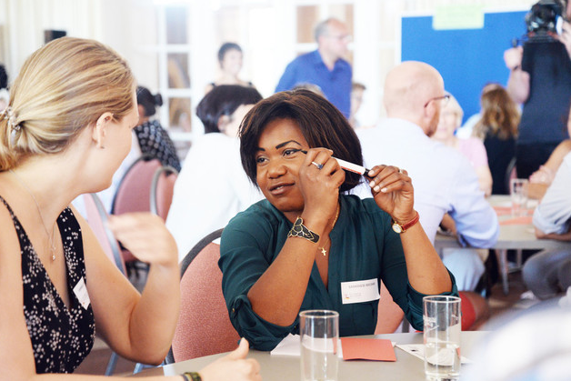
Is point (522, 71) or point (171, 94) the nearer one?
point (522, 71)

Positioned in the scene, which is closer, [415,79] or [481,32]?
[415,79]

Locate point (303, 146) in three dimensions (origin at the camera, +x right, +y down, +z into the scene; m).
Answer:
(0.04, -0.11, 1.59)

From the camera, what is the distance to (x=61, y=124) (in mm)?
1177

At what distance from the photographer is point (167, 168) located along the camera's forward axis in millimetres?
3663

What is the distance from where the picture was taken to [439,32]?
19.1ft

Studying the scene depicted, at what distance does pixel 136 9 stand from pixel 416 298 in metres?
6.85

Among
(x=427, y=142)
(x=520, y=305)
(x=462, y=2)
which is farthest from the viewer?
(x=462, y=2)

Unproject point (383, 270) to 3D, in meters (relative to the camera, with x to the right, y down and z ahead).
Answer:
(0.25, 0.20, 1.64)

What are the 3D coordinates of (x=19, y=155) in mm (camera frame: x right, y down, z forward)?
(-500, -65, 1213)

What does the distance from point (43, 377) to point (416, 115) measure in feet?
6.80

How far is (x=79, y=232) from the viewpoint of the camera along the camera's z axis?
144 centimetres

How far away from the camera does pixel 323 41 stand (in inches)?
251

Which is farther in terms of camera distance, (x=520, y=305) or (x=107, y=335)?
(x=520, y=305)

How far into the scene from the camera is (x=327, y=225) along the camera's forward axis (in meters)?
1.60

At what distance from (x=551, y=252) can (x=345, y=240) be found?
7.18 feet

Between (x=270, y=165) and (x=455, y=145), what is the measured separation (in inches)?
134

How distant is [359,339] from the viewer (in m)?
1.37

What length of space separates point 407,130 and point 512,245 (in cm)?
69

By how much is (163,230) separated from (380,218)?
0.62m

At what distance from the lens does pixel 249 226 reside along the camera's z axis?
154 cm

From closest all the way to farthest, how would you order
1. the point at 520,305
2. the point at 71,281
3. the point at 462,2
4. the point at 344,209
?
the point at 71,281 → the point at 344,209 → the point at 520,305 → the point at 462,2

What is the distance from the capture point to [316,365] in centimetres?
105
